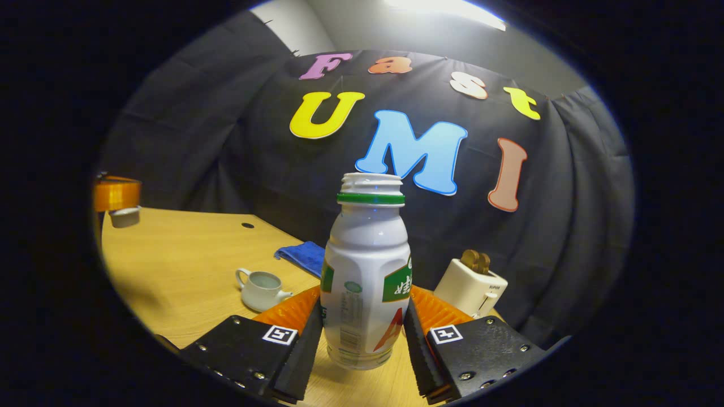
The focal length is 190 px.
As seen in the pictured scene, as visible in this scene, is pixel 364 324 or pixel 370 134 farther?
pixel 370 134

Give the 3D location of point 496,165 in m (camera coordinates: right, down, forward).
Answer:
(0.492, -0.176, 0.515)

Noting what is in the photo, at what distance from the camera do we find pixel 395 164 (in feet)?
1.905

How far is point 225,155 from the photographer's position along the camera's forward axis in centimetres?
75.0

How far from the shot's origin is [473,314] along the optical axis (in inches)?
12.46

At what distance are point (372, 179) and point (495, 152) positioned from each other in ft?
2.254

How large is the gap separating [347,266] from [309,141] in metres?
0.731

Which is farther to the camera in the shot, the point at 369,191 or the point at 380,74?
the point at 380,74

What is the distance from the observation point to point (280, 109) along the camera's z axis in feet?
2.447

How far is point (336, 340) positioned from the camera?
0.094m

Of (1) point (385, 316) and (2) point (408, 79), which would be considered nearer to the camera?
(1) point (385, 316)

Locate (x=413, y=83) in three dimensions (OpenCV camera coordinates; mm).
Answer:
(220, -618, 591)

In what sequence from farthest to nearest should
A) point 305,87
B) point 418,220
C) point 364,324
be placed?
point 305,87 → point 418,220 → point 364,324

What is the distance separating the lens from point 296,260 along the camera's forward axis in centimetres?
48.2

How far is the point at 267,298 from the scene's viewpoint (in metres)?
0.240

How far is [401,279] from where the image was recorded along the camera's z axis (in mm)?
87

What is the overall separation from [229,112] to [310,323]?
125.3 centimetres

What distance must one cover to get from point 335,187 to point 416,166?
11.80 inches

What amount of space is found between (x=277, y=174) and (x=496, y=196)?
0.892 metres

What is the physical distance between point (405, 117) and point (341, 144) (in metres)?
0.273

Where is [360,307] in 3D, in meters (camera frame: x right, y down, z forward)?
(-0.002, 0.060, 0.081)

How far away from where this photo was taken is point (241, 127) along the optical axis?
0.772m

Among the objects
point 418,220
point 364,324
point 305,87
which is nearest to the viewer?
point 364,324
